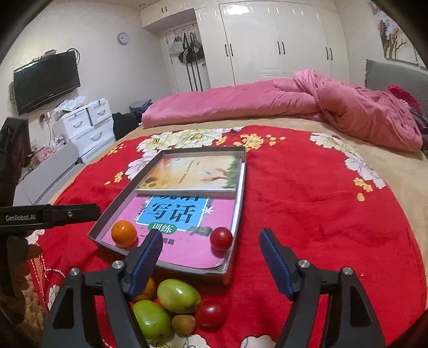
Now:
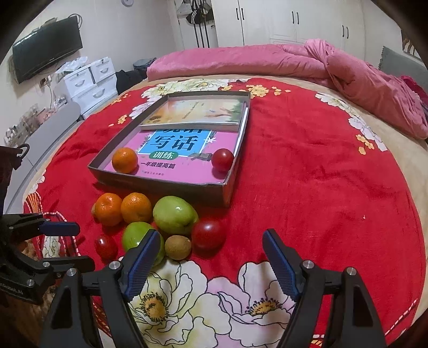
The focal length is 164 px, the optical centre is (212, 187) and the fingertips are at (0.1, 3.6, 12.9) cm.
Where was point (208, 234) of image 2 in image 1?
[211, 315]
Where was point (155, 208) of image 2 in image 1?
[159, 291]
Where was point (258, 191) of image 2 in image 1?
[258, 267]
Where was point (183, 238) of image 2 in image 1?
[188, 317]
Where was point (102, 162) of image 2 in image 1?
[101, 230]
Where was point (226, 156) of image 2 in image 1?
[224, 236]
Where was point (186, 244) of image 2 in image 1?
[191, 321]
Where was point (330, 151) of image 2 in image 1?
[329, 207]
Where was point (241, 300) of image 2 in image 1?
out of view
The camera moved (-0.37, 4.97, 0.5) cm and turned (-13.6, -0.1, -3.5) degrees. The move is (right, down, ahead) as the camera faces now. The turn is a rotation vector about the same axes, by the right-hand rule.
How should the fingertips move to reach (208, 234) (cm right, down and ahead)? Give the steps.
Same point in image 1: (211, 315)
Lens distortion: too large to triangulate
Depth ≈ 14.3 cm
Right of the camera = (x − centre x) × depth / focal length = (208 − 212) × 14.3 / 164 = -0.3 cm
Down from the camera = (y − centre y) × depth / focal length = (234 − 187) × 14.3 / 164 = 4.1 cm
Offset = (right, down, depth) − fingertips = (-0.3, 4.1, 14.3) − (0.1, 3.6, 12.9) = (-0.4, 0.5, 1.4) cm
Would the fingertips close on that exact spot? maybe
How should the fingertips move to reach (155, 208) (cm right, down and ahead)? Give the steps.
Same point in image 1: (159, 291)
Lens distortion: too large to triangulate
Depth ≈ 16.5 cm
Right of the camera ≈ -6.0 cm
Down from the camera ≈ 2.3 cm
Offset = (right, down, depth) − fingertips = (-6.0, 2.3, 16.5) − (0.1, 3.6, 12.9) = (-6.1, -1.3, 3.6) cm
Would the fingertips close on that exact spot? no
